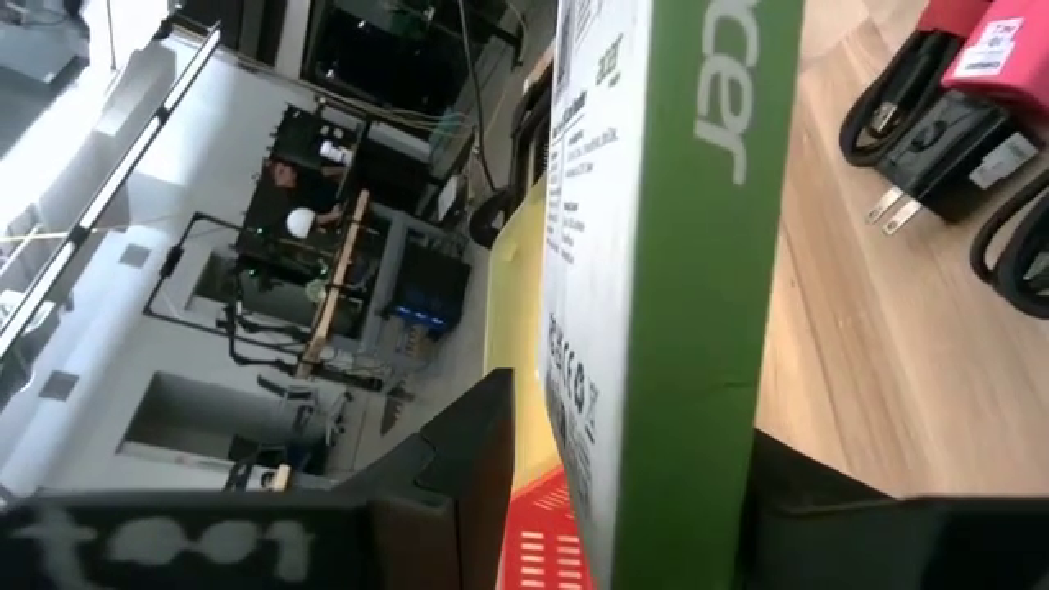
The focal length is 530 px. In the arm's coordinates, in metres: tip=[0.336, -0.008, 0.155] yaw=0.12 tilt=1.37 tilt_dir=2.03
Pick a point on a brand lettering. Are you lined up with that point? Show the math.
Brand lettering: pixel (731, 151)
Where the gripper would land, going straight down: (999, 558)
Gap right in the image ≈ 0.059 m (measured in the arm's xy plane; from this camera angle, the point appears left of the landing spot)
Gap up in the image ≈ -0.018 m (measured in the arm's xy plane; from this camera angle, the point appears above the landing spot)
Image right, in the arm's axes = (cos(yaw), sin(yaw)) = (cos(0.12), sin(0.12)) = (0.993, 0.120)
Image up, in the arm's axes = (-sin(yaw), cos(yaw)) = (-0.120, 0.993)
Move = gap right × image right + gap up × image up = 0.059 × (0.993, 0.120) + (-0.018) × (-0.120, 0.993) = (0.061, -0.011) m
New position = tip + move = (0.336, -0.008) + (0.061, -0.011) = (0.397, -0.019) m
Length of the move = √(0.061² + (-0.011)²) = 0.062 m
Lined up (within 0.02 m)? 0.062 ≥ 0.02, so no
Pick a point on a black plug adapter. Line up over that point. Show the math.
Black plug adapter: pixel (935, 123)
Where the gripper would land, going straight down: (999, 558)
Gap right in the image ≈ 0.077 m (measured in the arm's xy plane; from this camera angle, the point appears left of the landing spot)
Gap up in the image ≈ 0.122 m
Image right, in the arm's axes = (cos(yaw), sin(yaw)) = (cos(0.12), sin(0.12)) = (0.993, 0.120)
Image up, in the arm's axes = (-sin(yaw), cos(yaw)) = (-0.120, 0.993)
Move = gap right × image right + gap up × image up = 0.077 × (0.993, 0.120) + 0.122 × (-0.120, 0.993) = (0.062, 0.130) m
New position = tip + move = (0.336, -0.008) + (0.062, 0.130) = (0.398, 0.122) m
Length of the move = √(0.062² + 0.130²) = 0.144 m
Lined up to begin with (within 0.02 m)? 0.144 ≥ 0.02, so no
